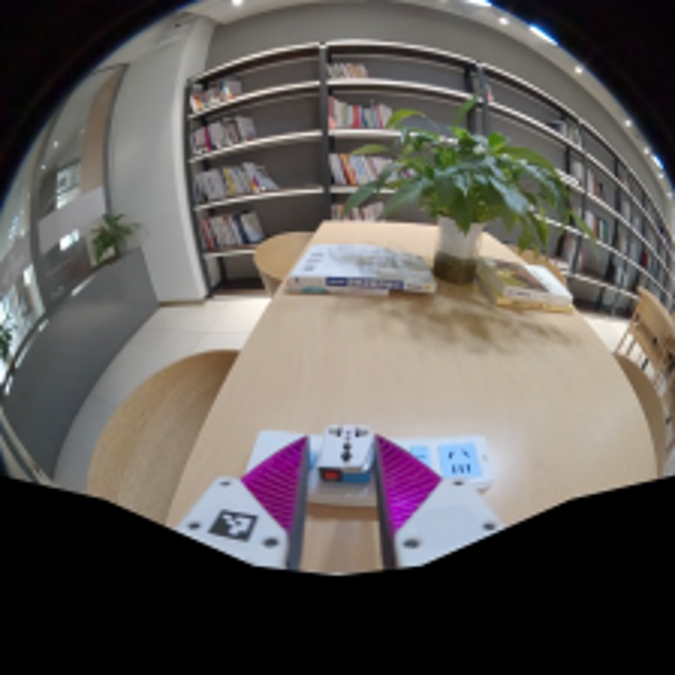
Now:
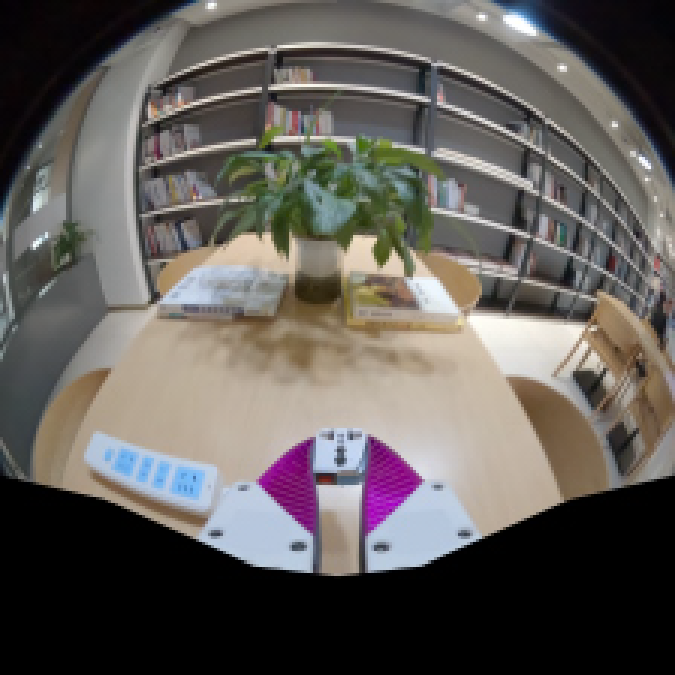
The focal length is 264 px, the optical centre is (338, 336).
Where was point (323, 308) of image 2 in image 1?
[467, 288]
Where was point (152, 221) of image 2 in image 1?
[206, 214]
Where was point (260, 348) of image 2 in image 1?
[436, 321]
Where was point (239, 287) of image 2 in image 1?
[384, 263]
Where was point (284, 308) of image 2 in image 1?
[433, 286]
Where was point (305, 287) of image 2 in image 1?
[450, 267]
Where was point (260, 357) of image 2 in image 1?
[441, 329]
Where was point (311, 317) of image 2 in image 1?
[463, 295]
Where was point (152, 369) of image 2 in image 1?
[311, 345]
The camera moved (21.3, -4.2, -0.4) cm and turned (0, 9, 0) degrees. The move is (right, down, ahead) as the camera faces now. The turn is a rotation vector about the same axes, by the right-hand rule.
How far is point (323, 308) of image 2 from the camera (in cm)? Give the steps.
Match in image 1: (467, 288)
Lens distortion: too large to triangulate
Depth by eye ≈ 51.9 cm
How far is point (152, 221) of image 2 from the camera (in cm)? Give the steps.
Match in image 1: (206, 214)
Lens distortion: too large to triangulate
Depth by eye ≈ 168.0 cm
